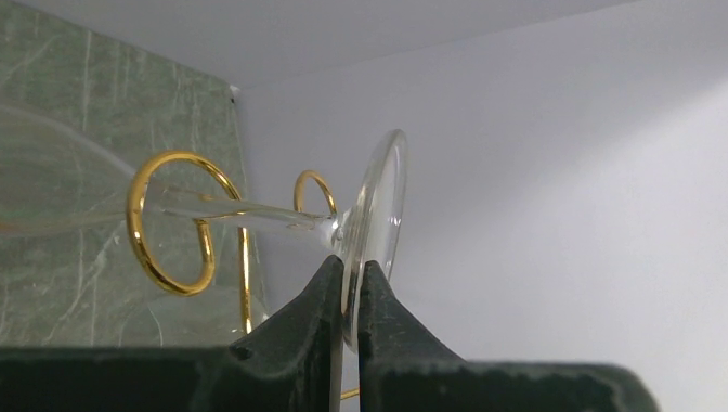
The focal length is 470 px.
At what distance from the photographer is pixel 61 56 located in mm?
515

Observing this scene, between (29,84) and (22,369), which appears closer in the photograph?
(22,369)

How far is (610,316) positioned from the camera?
0.796 m

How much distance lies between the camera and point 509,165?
0.821m

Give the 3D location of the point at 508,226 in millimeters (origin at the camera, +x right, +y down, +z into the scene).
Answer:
(258, 36, 827)

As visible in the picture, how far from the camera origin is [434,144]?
0.849 m

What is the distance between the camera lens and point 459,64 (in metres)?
0.830

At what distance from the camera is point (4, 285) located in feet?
1.370

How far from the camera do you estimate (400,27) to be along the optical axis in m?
0.731

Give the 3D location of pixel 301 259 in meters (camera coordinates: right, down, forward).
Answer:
(-0.121, 0.105, 0.924)

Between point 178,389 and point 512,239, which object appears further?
point 512,239

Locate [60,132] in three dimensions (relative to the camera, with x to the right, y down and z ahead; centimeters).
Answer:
(-32.1, -7.7, 49.7)

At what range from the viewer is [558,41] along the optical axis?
78.9 cm

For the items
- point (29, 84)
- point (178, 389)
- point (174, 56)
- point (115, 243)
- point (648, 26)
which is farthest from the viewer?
point (648, 26)

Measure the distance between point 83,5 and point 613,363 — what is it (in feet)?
3.062

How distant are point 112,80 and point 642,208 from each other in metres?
0.823

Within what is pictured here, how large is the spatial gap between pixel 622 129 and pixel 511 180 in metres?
0.199

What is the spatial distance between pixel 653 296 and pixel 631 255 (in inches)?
3.12

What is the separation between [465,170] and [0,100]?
25.92 inches

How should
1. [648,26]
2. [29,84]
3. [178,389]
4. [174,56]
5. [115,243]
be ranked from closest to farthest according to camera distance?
[178,389], [29,84], [115,243], [174,56], [648,26]

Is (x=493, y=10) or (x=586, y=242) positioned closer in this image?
(x=493, y=10)

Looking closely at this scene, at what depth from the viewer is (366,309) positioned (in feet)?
0.315

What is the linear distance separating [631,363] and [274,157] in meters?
0.746
